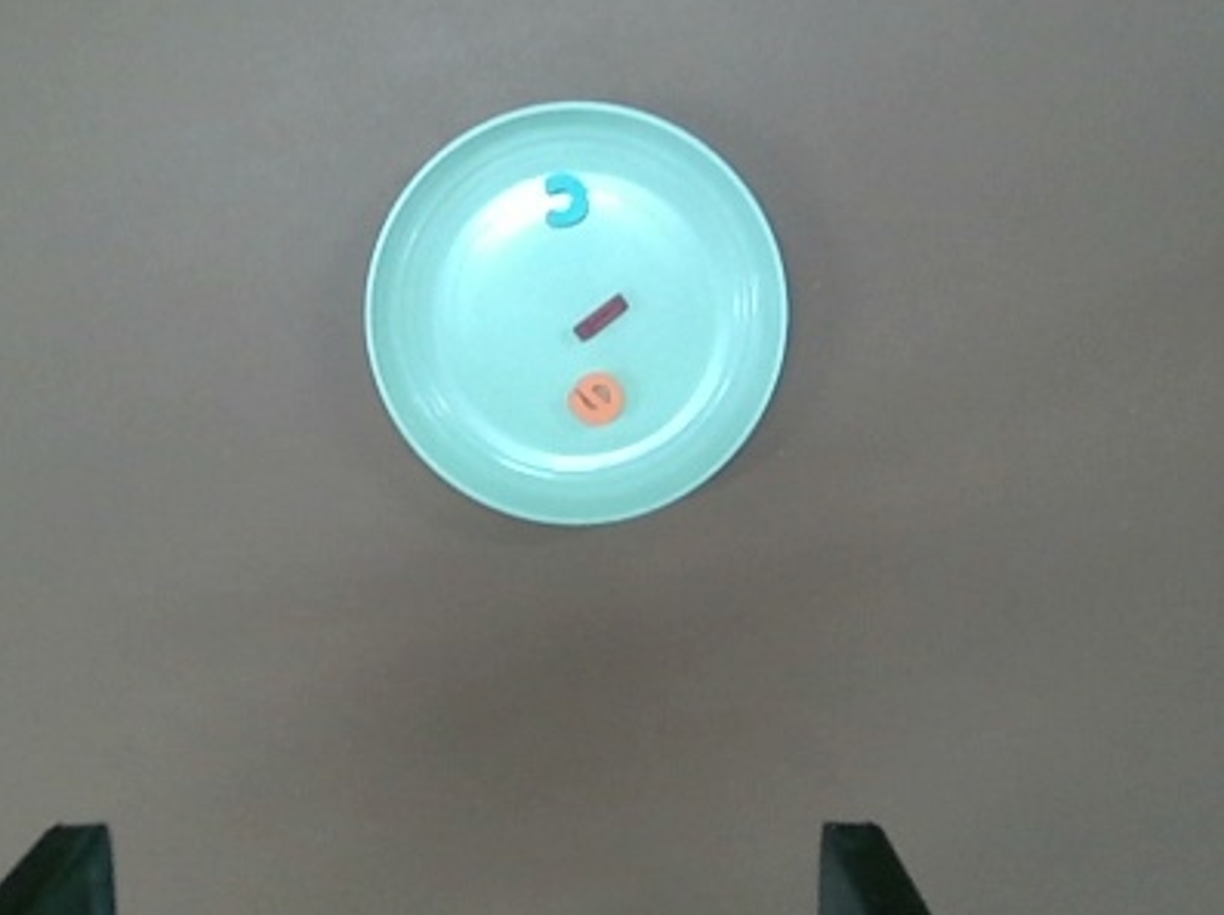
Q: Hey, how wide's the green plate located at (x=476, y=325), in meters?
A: 0.198 meters.
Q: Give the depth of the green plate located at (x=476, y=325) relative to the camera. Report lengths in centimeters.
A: 57.6 centimeters.
